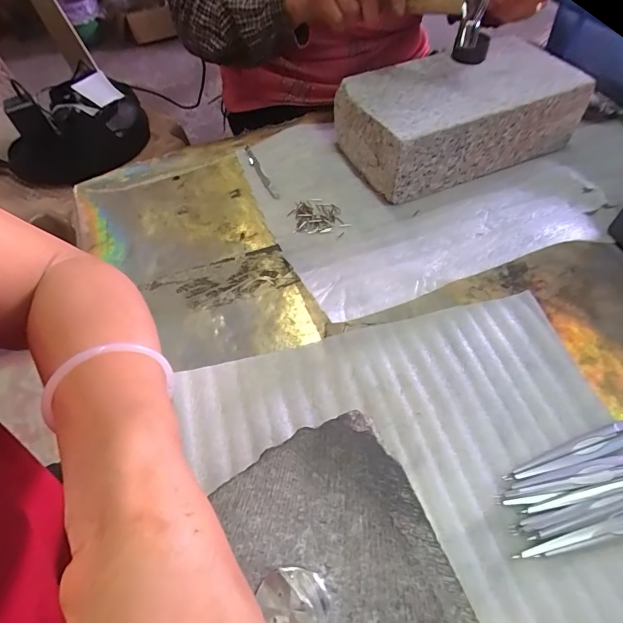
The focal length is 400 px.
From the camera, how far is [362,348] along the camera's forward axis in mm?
334

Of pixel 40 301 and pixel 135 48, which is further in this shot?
pixel 135 48

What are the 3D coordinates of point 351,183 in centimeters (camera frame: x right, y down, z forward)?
(4.7, -15.0, 46.5)

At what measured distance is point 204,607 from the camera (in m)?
0.119

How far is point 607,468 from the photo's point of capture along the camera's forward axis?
267 millimetres

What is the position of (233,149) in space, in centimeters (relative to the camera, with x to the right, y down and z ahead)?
(-10.0, -20.7, 50.7)

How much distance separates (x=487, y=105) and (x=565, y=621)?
1.405 ft

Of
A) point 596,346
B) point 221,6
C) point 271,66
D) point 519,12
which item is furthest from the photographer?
point 271,66

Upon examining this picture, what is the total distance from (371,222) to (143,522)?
1.165ft

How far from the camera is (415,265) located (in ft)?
1.180

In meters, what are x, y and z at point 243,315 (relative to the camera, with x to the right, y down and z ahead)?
(-0.062, 0.004, 0.363)

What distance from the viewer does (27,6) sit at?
2070mm

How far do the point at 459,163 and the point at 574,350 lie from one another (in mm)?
223

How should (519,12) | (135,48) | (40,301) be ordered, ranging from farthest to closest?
1. (135,48)
2. (519,12)
3. (40,301)

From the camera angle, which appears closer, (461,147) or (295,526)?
(295,526)

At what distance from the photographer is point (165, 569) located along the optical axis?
12.0 centimetres

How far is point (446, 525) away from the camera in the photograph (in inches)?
10.13

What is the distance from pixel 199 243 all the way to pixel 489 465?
33.3 cm

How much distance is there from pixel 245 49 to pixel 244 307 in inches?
14.58

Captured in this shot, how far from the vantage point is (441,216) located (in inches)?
16.40

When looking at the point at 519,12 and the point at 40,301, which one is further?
the point at 519,12

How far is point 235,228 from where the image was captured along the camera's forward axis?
0.427m

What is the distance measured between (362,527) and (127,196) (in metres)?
0.426
